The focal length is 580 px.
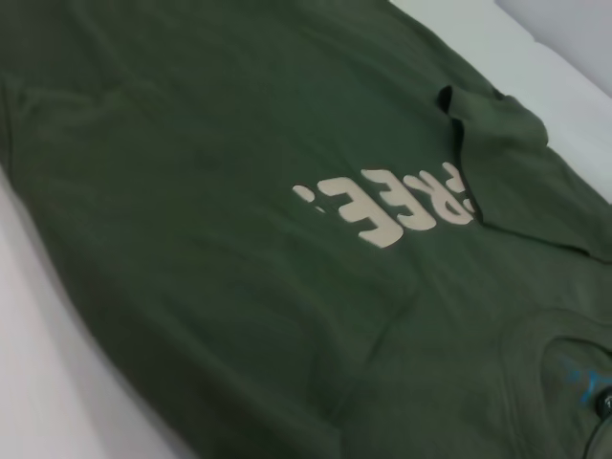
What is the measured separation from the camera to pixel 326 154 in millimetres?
362

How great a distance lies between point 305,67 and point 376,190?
0.128 metres

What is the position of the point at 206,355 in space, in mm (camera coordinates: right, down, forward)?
(-35, 45, 216)

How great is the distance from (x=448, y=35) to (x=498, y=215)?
13.53 inches

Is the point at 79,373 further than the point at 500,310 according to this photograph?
No

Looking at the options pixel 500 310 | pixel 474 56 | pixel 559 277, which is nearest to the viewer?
pixel 500 310

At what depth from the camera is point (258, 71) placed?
1.301ft

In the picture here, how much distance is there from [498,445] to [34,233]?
213 mm

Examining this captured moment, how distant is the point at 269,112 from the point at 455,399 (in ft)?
0.666

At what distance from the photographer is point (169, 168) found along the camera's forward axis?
0.285 meters

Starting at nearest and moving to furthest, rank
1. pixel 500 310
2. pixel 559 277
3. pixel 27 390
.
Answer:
pixel 27 390 → pixel 500 310 → pixel 559 277

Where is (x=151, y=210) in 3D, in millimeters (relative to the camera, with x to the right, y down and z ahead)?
(-66, -10, 259)

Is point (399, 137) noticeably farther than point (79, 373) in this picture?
Yes

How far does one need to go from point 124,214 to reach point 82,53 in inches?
4.74

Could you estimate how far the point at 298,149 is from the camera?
1.153 feet

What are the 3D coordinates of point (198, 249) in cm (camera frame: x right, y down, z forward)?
(-4.4, 0.7, 25.4)

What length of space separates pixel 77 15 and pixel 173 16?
0.234 ft

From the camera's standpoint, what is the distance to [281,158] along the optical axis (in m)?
0.337

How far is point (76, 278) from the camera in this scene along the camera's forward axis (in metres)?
0.222

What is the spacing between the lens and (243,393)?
0.211 metres

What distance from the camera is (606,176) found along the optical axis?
22.89 inches

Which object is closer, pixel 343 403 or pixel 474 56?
pixel 343 403

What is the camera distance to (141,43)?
353mm
